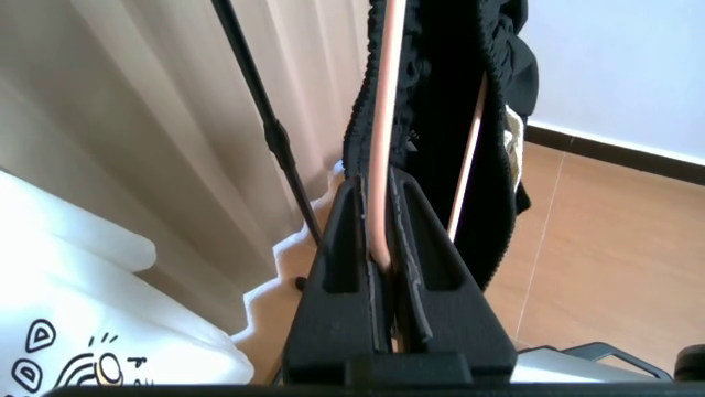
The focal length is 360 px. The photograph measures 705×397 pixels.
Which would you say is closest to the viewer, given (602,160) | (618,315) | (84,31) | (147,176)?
(84,31)

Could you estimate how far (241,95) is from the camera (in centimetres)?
80.2

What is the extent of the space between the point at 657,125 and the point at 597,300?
28.19 inches

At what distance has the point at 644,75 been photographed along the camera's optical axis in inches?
48.46

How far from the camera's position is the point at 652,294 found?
3.763 feet

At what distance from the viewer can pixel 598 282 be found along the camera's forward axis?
3.943 ft

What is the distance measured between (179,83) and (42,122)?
0.737 ft

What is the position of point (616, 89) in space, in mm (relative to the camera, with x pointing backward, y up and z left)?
(-1309, 403, -983)

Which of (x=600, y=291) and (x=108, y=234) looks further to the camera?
(x=600, y=291)

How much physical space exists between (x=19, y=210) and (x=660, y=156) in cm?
186.1

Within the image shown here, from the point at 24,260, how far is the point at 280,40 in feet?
2.151

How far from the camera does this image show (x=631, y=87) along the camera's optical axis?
1278mm

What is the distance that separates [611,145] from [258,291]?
1.483 meters

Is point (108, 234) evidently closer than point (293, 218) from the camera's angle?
Yes

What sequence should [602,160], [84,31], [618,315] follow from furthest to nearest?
[602,160], [618,315], [84,31]

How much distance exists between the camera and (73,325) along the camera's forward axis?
40.8 centimetres

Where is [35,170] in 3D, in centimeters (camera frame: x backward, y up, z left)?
(-49.6, 4.0, 43.8)

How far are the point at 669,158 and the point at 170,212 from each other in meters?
1.734

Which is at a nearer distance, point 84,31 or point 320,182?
point 84,31

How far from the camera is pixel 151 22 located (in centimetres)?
56.7

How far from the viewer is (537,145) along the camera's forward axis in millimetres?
1604

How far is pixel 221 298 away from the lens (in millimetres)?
988

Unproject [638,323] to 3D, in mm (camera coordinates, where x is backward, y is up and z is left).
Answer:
(-1105, -387, -899)
